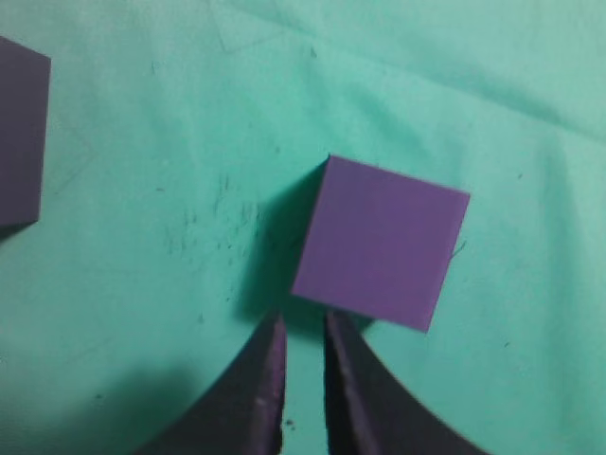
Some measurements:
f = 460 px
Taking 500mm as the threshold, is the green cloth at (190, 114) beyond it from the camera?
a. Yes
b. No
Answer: b
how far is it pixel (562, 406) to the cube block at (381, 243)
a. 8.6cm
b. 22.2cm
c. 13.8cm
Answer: c
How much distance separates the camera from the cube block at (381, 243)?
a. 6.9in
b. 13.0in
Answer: a
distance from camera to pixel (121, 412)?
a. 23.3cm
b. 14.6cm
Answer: a
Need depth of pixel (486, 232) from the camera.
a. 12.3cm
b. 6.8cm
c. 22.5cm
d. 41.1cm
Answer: c
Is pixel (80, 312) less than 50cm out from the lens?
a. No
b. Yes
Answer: b
